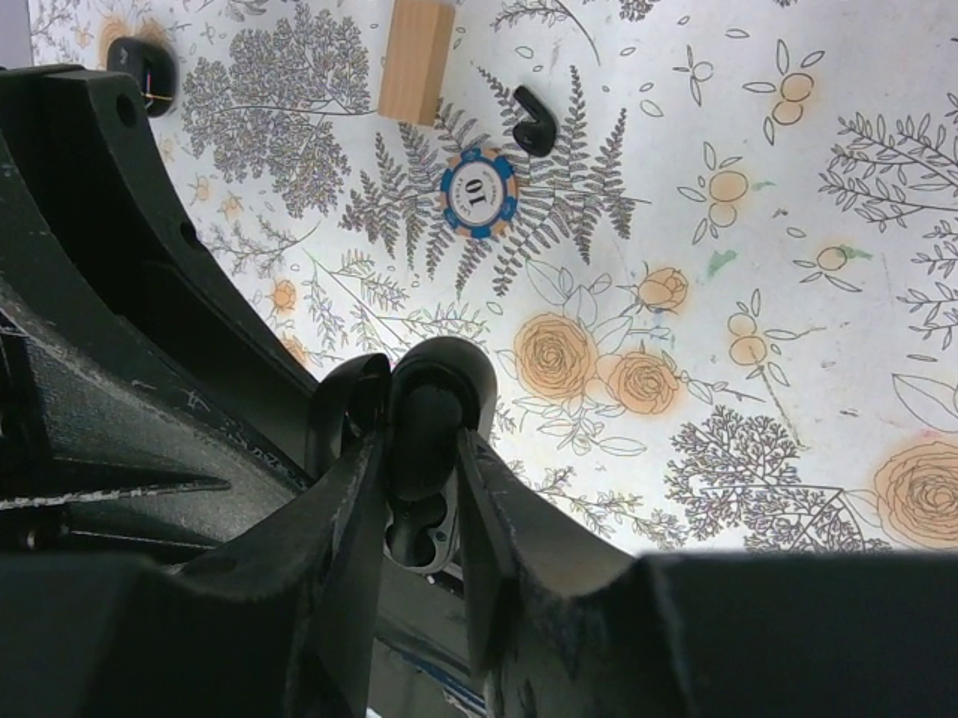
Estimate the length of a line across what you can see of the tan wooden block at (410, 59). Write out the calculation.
Actual size ≈ 2.8 cm
Endpoints: (384, 55), (445, 65)
Size in the image = √((445 - 384)² + (65 - 55)²) = 62 px
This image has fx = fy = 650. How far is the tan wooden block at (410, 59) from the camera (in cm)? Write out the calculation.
Depth = focal length · actual size / size in the image = 650 · 2.8 / 62 = 29.4 cm
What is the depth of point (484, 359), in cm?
15.6
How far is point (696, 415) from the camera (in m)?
0.258
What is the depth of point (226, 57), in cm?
36.9
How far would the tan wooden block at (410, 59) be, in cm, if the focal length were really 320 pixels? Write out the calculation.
Depth = focal length · actual size / size in the image = 320 · 2.8 / 62 = 14.5 cm
